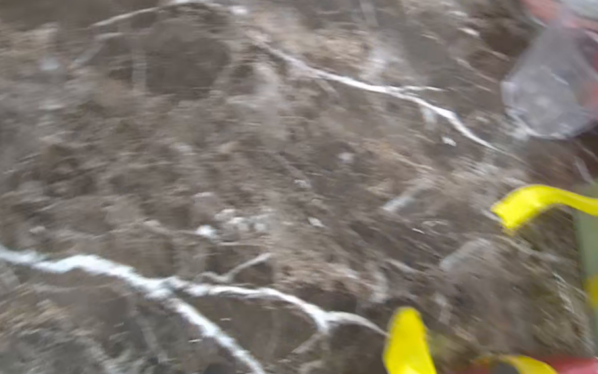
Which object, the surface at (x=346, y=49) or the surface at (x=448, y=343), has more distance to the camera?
The surface at (x=346, y=49).

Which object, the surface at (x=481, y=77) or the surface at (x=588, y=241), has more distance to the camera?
The surface at (x=481, y=77).

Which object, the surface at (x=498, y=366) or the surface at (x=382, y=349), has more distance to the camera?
The surface at (x=382, y=349).

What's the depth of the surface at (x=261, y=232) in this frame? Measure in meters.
0.296 m.

